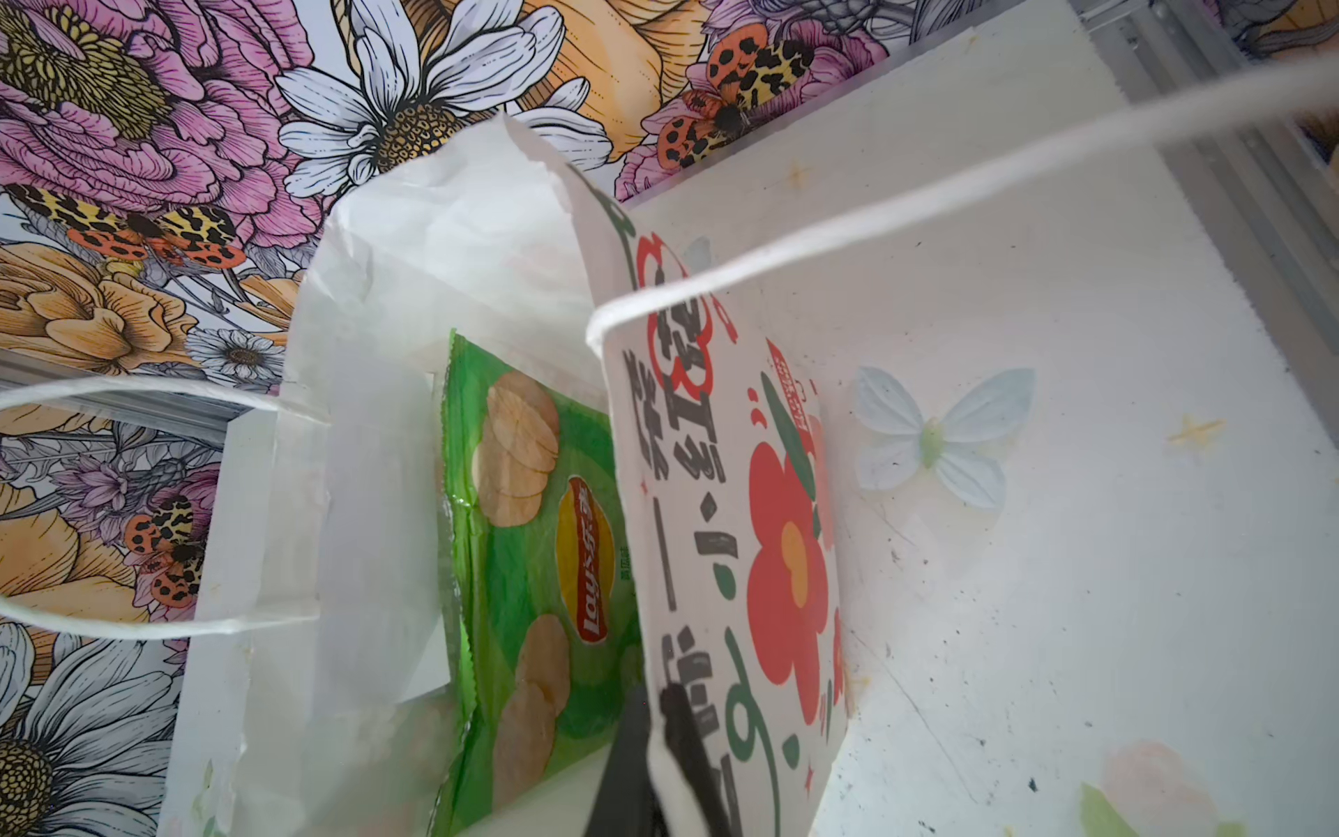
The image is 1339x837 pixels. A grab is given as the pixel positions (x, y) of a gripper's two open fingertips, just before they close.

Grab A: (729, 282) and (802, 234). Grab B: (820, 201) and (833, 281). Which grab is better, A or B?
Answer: B

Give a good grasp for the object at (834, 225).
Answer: [[816, 216], [826, 269]]

